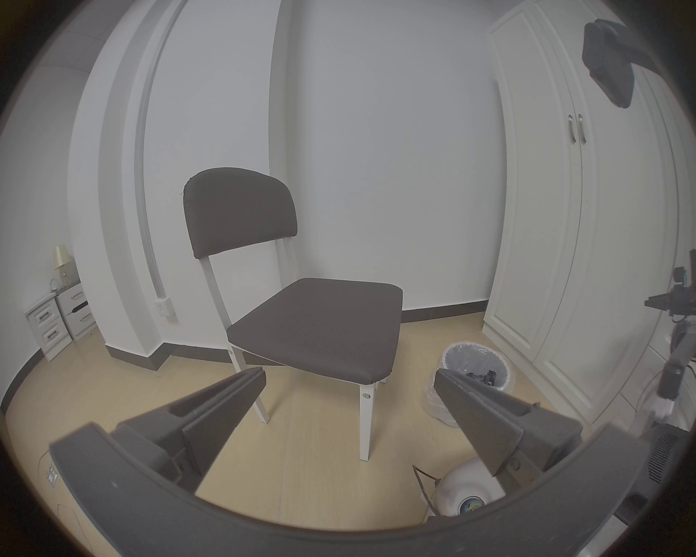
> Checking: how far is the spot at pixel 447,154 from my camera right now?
80.8 cm
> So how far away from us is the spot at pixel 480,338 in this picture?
92.7 cm
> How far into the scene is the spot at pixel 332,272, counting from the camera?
98.7 cm
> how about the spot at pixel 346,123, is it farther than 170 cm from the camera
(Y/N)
N
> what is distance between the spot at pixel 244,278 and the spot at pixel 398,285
78.3 cm
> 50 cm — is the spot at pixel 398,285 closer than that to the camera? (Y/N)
N
